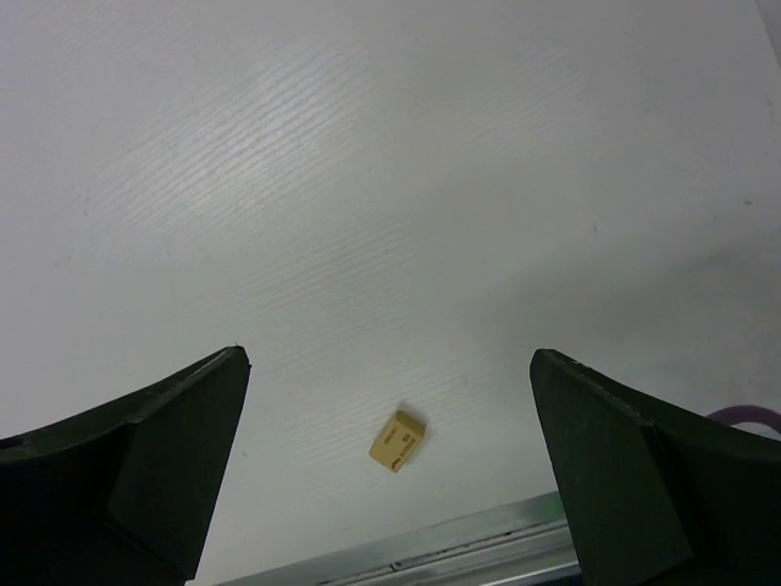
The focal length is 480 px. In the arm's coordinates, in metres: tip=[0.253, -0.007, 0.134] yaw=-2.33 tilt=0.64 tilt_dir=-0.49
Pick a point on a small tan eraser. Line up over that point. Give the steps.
Small tan eraser: pixel (399, 438)
Where the gripper would land: (435, 273)
Gap right in the picture: about -0.020 m
Gap up in the picture: about -0.101 m
Picture right, in the arm's axes = (cos(yaw), sin(yaw)) = (cos(-2.33), sin(-2.33)) = (-0.688, -0.725)
Picture up, in the arm's axes = (-sin(yaw), cos(yaw)) = (0.725, -0.688)
Move = gap right * picture right + gap up * picture up = -0.020 * (-0.688, -0.725) + (-0.101) * (0.725, -0.688) = (-0.059, 0.084) m
Goal = tip + move = (0.253, -0.007) + (-0.059, 0.084) = (0.194, 0.077) m
Distance to move = sqrt((-0.059)^2 + 0.084^2) = 0.103 m
Lined up before moving (within 0.02 m)? 0.103 >= 0.02, so no
